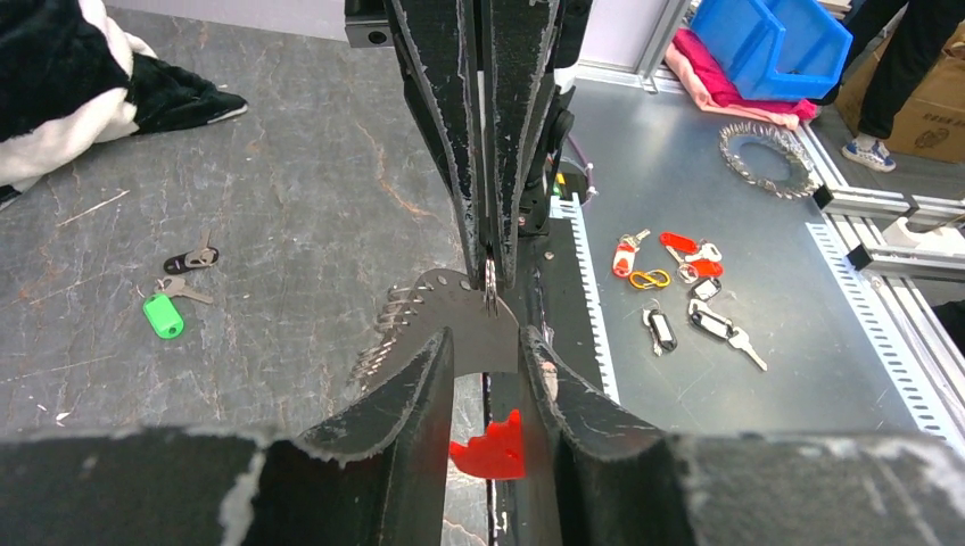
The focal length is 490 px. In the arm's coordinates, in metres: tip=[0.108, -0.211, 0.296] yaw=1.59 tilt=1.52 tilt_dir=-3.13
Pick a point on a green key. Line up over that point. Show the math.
Green key: pixel (162, 313)
Spot straight below the gripper: (476, 360)
Error right in the image ≈ -0.246 m
Error up in the image ≈ 0.157 m
Image right, in the arm's axes = (cos(yaw), sin(yaw)) = (cos(1.59), sin(1.59)) = (-0.019, 1.000)
Image up, in the arm's axes = (-sin(yaw), cos(yaw)) = (-1.000, -0.019)
Move = error right × image right + error up × image up = -0.246 × (-0.019, 1.000) + 0.157 × (-1.000, -0.019) = (-0.152, -0.249) m
New position = tip + move = (0.108, -0.211) + (-0.152, -0.249) = (-0.044, -0.460) m
Length of the move = √((-0.152)² + (-0.249)²) = 0.292 m
Already lined up (within 0.02 m)? 0.292 ≥ 0.02, so no
